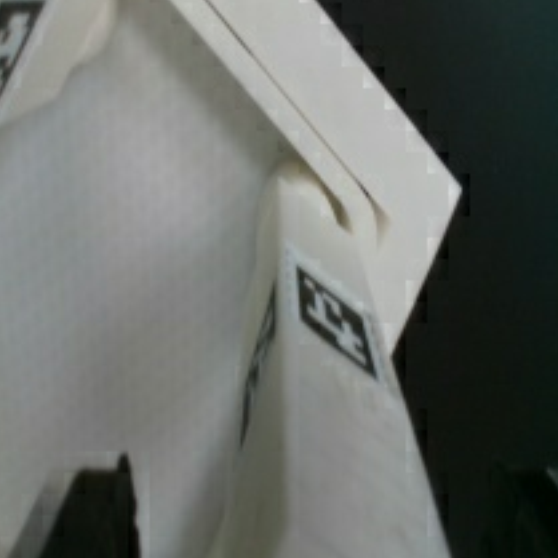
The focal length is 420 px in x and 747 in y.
> Distance between pixel (161, 495) and pixel (335, 284) please
(Unit: cm)
13.4
> In this picture, how far from the camera is pixel (161, 495) (cm)?
21.1
> Need to know if pixel (335, 284) is further from the camera than pixel (57, 180).
No.
> Camera distance of pixel (78, 425) (cm)?
20.1
> Say the depth of pixel (425, 188). (Unit: cm)
16.2
> Which is nearer to the camera, would you say: pixel (142, 513) or pixel (383, 265)?
pixel (383, 265)
